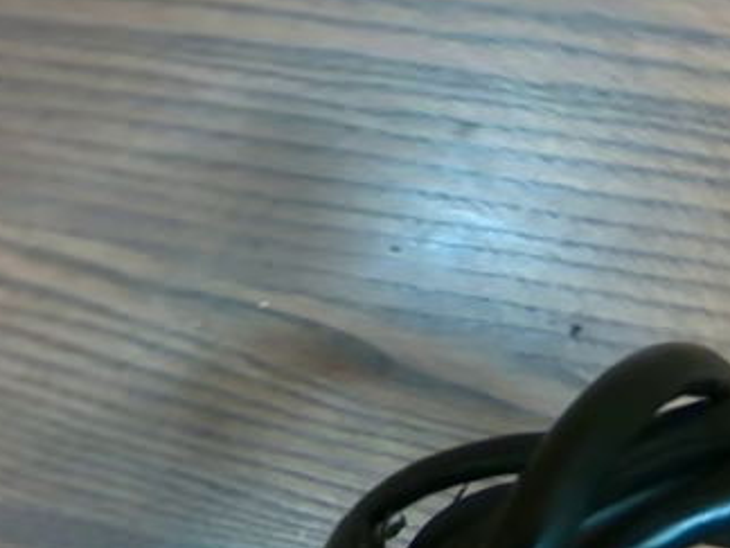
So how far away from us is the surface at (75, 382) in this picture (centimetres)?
That's 20.0 centimetres.
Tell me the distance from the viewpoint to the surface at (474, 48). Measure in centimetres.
It's 20.7 centimetres away.
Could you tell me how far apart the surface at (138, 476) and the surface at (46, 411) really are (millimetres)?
Estimated: 30 millimetres.
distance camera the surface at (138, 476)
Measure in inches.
About 7.9 inches.
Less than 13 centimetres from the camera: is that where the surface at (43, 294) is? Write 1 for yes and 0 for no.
0
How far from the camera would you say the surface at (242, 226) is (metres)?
It's 0.203 metres away.
